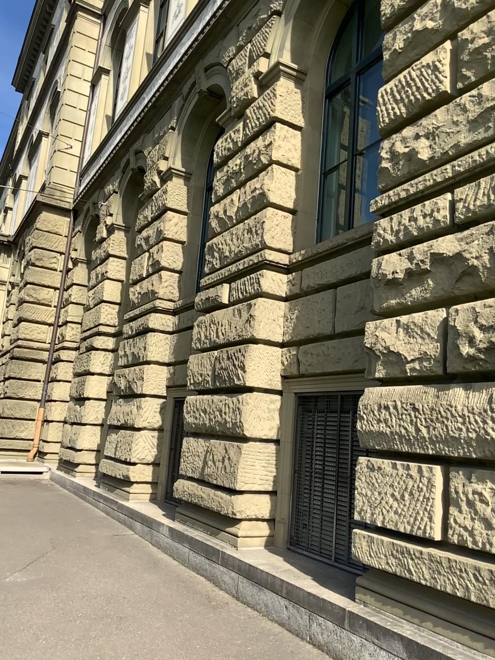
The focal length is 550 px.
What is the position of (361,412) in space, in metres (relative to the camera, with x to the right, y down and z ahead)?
(0.85, 0.67, 4.09)

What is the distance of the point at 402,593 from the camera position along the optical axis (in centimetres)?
352

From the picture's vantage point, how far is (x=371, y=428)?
12.9 feet

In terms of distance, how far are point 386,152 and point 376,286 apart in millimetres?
1116

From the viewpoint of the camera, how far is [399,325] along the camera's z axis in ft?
12.8

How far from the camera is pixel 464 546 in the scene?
3.17 meters

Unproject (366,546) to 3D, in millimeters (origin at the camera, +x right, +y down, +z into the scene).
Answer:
(823, 1539, 3783)

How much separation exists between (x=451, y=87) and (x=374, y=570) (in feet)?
11.2

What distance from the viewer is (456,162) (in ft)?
12.3

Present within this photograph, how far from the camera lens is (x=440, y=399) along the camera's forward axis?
136 inches

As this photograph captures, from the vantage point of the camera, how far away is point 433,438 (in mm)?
3463

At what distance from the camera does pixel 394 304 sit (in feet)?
13.3

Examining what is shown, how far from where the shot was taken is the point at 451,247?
3.65m

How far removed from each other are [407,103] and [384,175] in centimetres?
57

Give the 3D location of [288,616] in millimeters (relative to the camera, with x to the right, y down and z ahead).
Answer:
(321, 2232, 4184)
